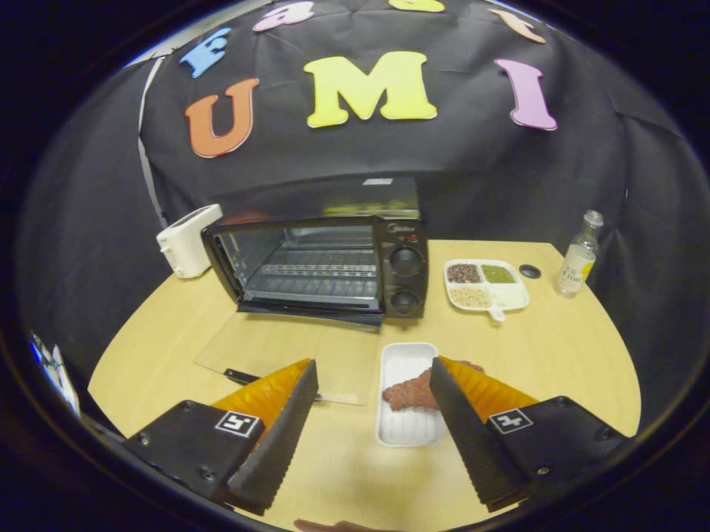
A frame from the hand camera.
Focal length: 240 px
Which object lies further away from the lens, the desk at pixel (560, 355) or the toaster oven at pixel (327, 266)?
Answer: The toaster oven
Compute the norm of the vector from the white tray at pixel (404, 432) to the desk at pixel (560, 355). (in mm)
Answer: 269 millimeters
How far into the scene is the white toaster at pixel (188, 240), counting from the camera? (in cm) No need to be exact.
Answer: 51 centimeters
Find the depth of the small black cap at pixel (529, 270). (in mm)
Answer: 409 millimeters
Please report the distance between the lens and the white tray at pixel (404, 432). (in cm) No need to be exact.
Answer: 20 centimeters
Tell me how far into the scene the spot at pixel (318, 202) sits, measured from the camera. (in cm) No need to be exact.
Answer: 33 centimeters
